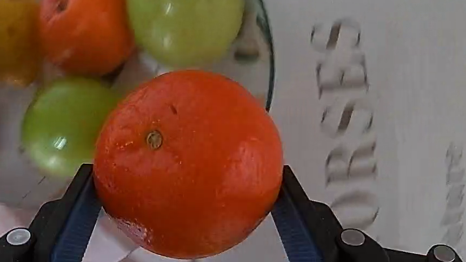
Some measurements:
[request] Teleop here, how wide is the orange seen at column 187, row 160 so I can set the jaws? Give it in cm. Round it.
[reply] 6
